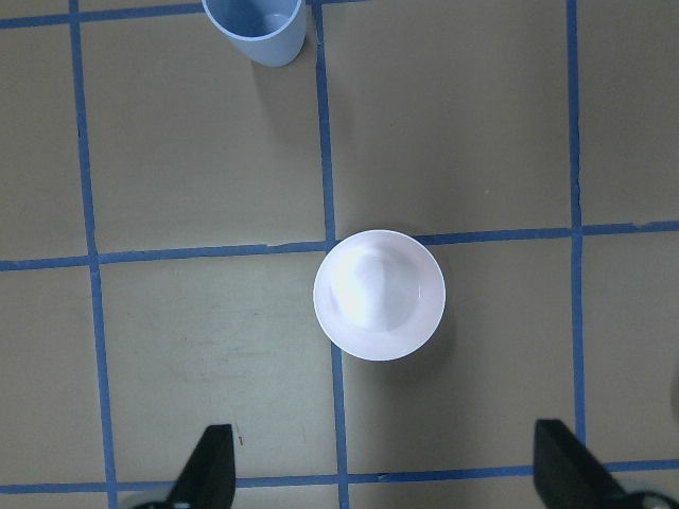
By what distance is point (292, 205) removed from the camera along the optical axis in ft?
1.589

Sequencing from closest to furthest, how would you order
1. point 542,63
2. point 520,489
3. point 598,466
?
point 598,466
point 542,63
point 520,489

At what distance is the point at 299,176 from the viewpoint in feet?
1.581

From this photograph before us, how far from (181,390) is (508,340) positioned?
0.330 metres

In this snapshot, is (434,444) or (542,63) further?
(434,444)

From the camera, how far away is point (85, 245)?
493 millimetres

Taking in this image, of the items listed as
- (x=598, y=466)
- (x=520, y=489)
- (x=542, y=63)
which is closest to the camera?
(x=598, y=466)

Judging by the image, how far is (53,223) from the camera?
492mm

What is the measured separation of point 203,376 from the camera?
49.8 cm

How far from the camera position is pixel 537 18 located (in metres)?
0.461

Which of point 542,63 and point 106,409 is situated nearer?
point 542,63

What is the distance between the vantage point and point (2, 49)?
0.477m

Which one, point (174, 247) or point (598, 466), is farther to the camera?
point (174, 247)

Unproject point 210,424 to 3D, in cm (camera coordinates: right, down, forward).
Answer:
(-13.8, 17.1, 49.6)

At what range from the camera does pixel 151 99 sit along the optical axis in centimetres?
47.9

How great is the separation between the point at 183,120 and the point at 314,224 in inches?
6.37

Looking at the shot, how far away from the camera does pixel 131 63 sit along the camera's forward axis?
0.476m

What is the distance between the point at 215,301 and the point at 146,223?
10.3 cm

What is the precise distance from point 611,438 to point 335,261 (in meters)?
0.327

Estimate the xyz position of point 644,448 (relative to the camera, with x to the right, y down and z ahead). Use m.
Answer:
(0.295, 0.194, 0.493)

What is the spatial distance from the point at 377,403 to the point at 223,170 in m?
0.276

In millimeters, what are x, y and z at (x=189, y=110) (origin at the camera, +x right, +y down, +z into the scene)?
(-153, -138, 479)

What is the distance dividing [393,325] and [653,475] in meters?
0.302
